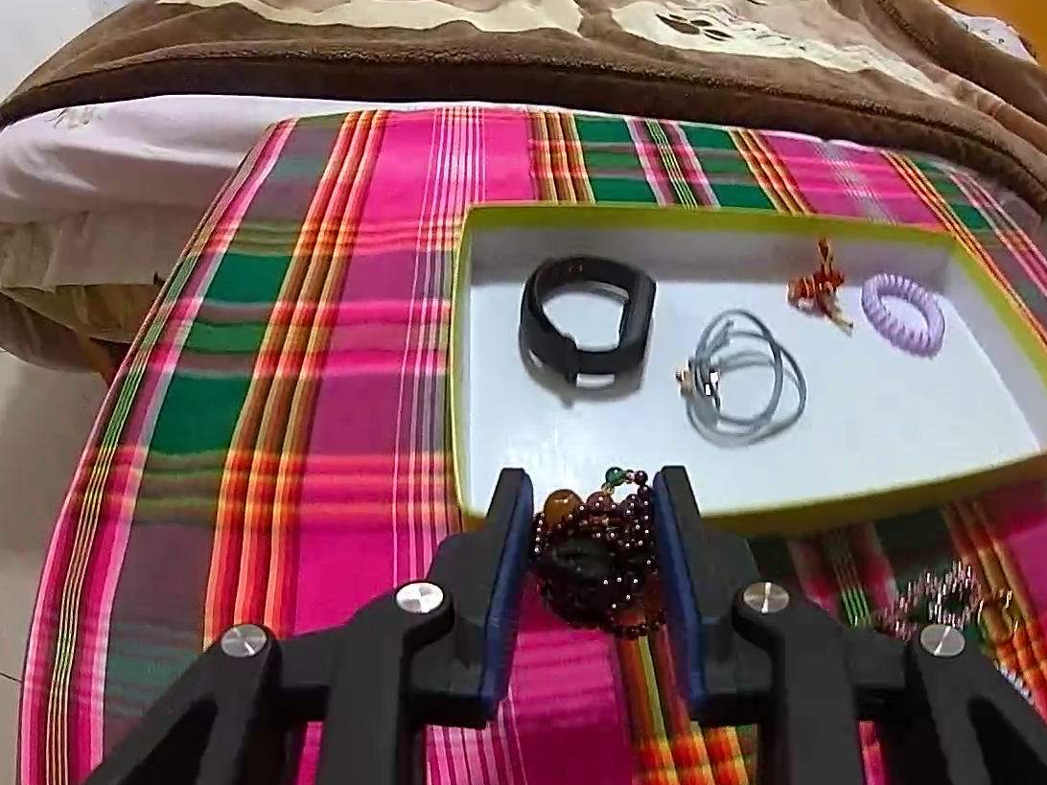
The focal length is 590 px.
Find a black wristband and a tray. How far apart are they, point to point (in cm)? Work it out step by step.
Black wristband: pixel (542, 341), depth: about 22.4 cm
Tray: pixel (898, 432), depth: about 23.0 cm
Gap in the image plane: about 15.8 cm
Depth gap = 23.0 - 22.4 = 0.6 cm
Straight-line distance = sqrt(gap in the image plane^2 + depth gap^2) = sqrt(15.8^2 + 0.6^2) = 15.8 cm
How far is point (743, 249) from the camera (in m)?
0.28
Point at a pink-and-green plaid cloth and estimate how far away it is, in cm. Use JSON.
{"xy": [265, 471], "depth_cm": 18.0}
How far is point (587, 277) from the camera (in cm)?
26.2
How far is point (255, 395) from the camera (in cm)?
20.1
